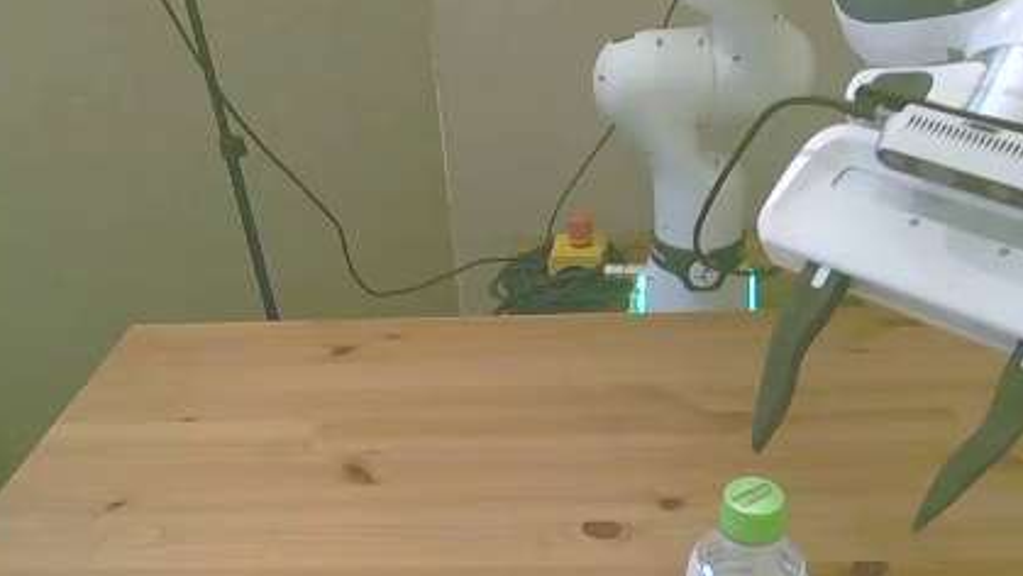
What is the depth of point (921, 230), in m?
0.470
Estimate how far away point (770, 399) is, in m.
0.483
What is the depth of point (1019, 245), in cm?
44.8
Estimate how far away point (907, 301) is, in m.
0.492
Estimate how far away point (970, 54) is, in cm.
48.2
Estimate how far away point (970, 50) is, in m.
0.485
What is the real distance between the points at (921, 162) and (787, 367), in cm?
12.2
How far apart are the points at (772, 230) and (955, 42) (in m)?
0.134
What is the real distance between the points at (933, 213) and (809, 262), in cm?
6.4
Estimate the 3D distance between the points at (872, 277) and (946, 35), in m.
0.136
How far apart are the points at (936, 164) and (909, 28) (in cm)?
7.9
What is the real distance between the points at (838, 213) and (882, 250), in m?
0.032
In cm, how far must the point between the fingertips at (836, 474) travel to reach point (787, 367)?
5.9
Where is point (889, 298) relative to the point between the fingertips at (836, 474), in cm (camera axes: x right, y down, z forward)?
3.6, -8.9, 2.9
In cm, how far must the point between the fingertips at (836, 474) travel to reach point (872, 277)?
10.0
